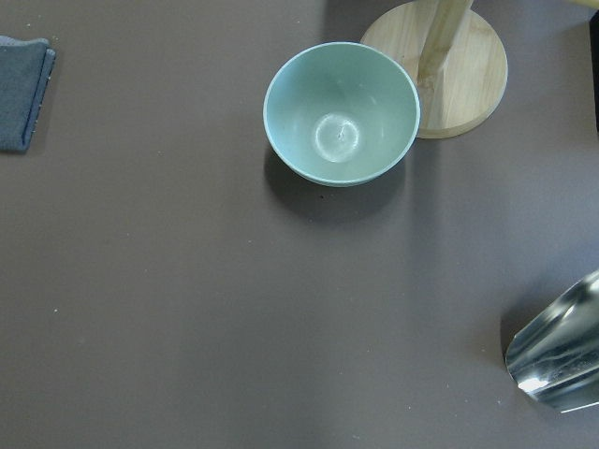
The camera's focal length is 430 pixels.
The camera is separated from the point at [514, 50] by 44.3cm.
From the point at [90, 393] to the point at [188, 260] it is 14.5cm.
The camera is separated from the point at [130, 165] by 43.5cm.
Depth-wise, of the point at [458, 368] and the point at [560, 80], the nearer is the point at [458, 368].
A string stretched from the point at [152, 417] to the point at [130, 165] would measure 23.9cm.
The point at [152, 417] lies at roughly 37.9cm from the camera.
